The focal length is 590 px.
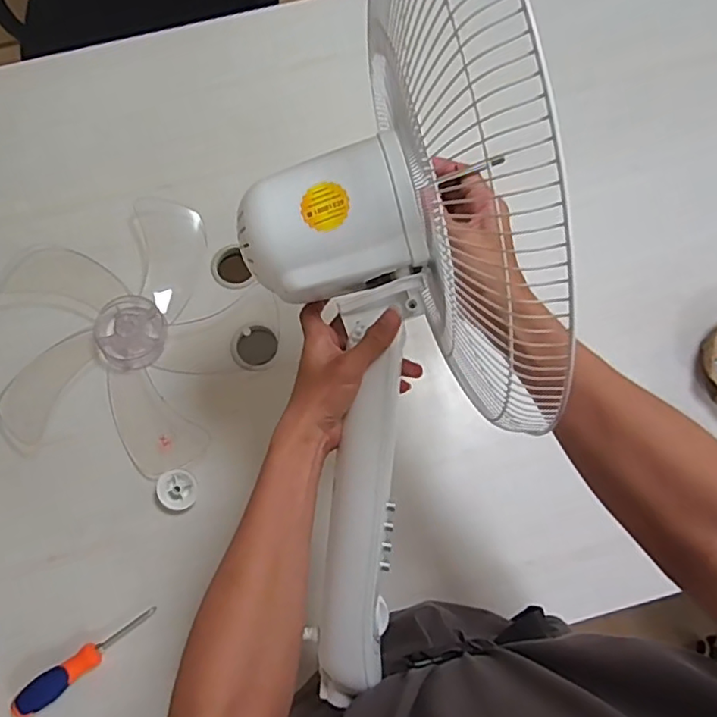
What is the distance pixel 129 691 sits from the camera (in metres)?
0.618

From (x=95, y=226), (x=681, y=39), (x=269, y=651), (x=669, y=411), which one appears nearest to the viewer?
(x=269, y=651)

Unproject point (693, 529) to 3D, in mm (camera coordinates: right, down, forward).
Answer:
(219, 115, 410)

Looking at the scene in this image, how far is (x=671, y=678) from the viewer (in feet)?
1.184

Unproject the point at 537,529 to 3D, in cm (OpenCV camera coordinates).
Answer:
(21.9, 21.5, 75.0)

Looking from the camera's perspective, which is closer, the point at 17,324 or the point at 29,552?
the point at 29,552

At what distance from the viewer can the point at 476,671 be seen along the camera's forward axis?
44.4 centimetres

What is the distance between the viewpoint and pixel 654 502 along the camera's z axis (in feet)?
1.393

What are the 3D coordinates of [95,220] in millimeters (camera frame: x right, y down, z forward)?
(-385, -198, 837)

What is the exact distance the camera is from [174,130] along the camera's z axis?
908mm

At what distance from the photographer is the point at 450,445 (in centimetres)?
78.4

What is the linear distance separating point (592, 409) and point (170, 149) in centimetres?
73.3

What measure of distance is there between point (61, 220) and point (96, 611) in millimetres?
544

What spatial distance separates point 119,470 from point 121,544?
91 millimetres

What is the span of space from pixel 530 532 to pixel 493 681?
0.356m

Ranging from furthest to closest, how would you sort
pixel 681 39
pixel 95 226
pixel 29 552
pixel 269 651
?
1. pixel 681 39
2. pixel 95 226
3. pixel 29 552
4. pixel 269 651

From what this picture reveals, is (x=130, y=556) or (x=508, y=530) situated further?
(x=508, y=530)

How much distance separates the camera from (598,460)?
0.454m

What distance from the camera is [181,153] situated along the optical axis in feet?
2.936

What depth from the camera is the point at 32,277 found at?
0.782 meters

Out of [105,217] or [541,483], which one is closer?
[541,483]

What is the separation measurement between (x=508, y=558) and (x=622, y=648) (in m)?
0.348

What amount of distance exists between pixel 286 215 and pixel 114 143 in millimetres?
571
